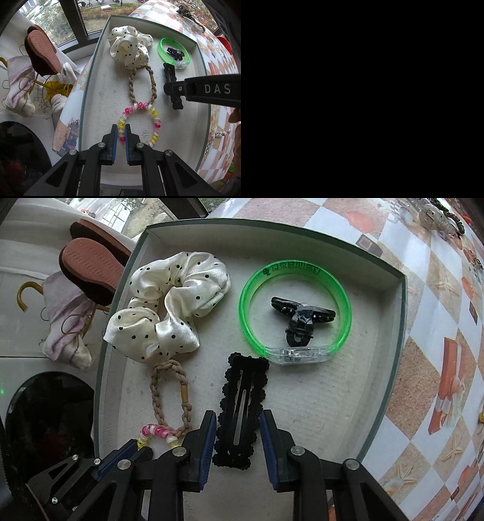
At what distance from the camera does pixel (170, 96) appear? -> 5.5 inches
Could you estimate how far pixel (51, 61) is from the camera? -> 10.3 inches
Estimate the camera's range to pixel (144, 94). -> 5.4 inches
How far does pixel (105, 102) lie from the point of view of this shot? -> 5.3 inches
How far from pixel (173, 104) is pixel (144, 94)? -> 2.0 inches
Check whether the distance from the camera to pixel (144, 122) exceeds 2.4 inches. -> Yep
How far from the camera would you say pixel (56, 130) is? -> 5.4 inches
